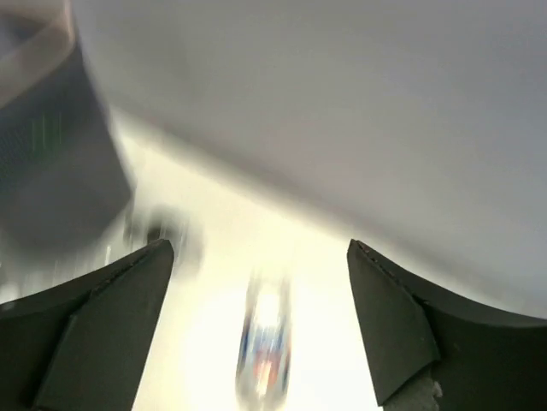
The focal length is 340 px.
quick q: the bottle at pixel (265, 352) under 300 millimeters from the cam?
no
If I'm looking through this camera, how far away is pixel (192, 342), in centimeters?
47.3 centimeters
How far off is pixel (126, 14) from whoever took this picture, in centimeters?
53.9 centimeters
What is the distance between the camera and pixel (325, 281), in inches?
20.7 inches
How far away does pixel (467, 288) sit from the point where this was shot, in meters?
0.524 meters
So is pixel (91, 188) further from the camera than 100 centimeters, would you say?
no
